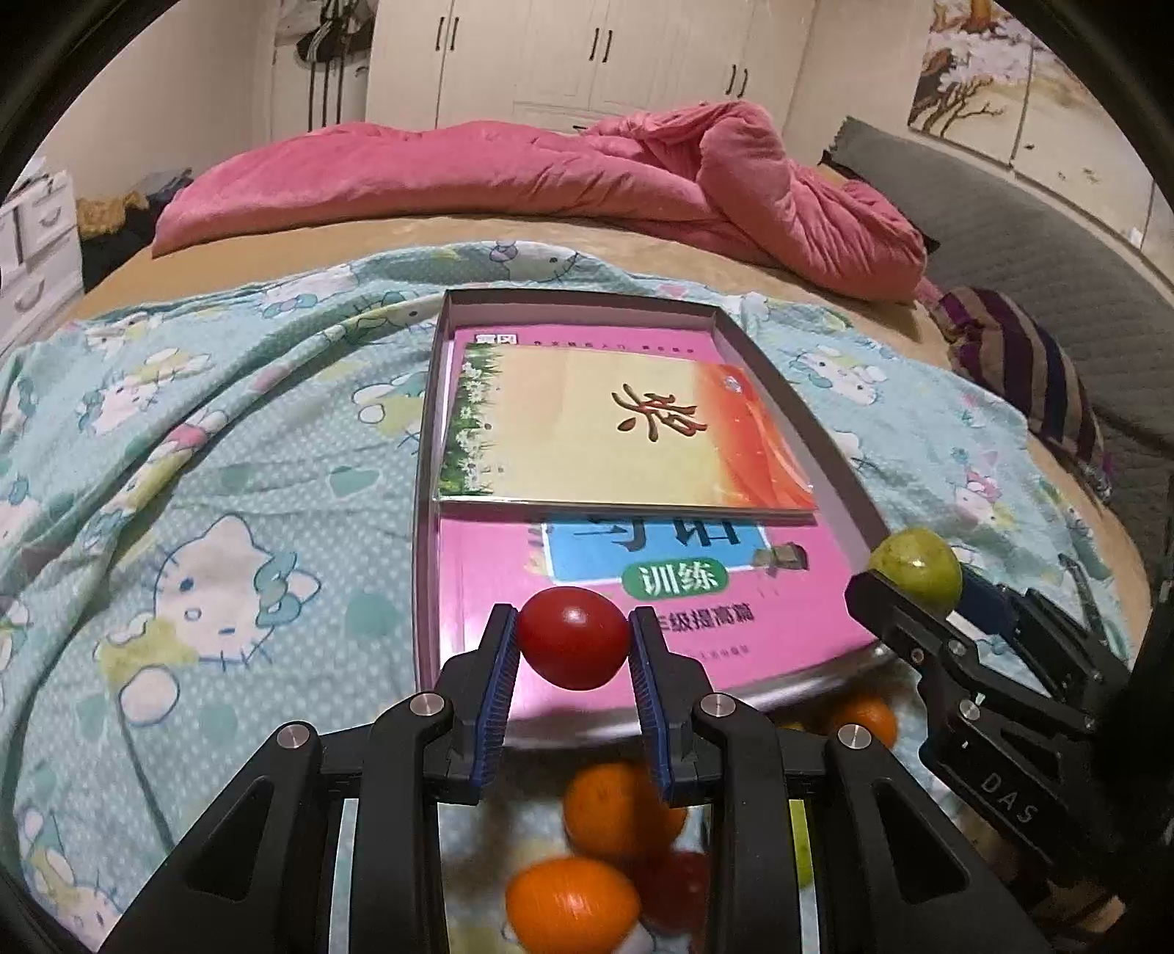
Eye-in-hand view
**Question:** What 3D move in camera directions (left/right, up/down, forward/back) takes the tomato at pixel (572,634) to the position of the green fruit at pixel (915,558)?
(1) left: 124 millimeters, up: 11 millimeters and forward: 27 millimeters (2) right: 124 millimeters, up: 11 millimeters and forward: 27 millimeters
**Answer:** (2)

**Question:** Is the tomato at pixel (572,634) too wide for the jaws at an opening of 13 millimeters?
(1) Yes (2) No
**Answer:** (1)

